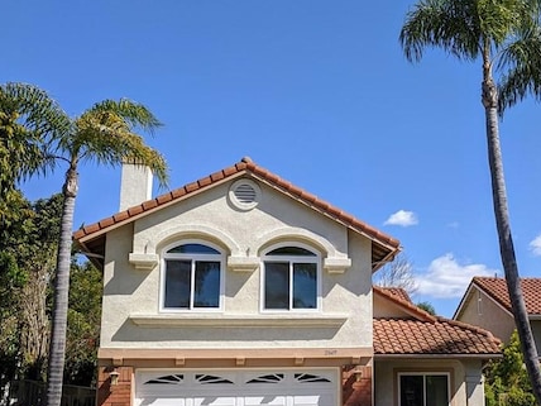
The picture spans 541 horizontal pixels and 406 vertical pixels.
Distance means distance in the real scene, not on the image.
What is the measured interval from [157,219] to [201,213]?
1109 mm

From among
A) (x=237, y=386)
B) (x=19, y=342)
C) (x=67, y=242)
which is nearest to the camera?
(x=67, y=242)

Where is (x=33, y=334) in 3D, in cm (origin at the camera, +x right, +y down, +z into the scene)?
(-687, 383, 2062)

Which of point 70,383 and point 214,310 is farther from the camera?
point 70,383

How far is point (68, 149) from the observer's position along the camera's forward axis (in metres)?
14.9

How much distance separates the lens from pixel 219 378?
56.6ft

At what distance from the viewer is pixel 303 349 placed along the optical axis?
1723cm

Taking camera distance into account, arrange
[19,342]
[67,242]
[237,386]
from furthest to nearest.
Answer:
[19,342]
[237,386]
[67,242]

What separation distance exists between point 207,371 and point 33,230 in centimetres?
869

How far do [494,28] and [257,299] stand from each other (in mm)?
8715

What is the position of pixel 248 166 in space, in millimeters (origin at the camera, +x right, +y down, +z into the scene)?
(-560, -933, 18126)

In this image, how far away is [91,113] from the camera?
15.0 meters

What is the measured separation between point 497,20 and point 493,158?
327cm

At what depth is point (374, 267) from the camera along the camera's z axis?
19386mm

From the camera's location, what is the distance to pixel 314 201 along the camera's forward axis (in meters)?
18.1

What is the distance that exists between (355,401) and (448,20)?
32.0 feet

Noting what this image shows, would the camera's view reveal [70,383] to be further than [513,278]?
Yes

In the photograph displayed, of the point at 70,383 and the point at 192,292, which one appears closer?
the point at 192,292

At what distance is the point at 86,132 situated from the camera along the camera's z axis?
48.0 ft

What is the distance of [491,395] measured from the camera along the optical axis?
2558cm

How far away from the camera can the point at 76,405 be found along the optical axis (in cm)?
2009

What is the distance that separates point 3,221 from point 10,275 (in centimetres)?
190

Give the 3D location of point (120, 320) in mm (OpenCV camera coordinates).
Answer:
(-3613, 2848, 17056)
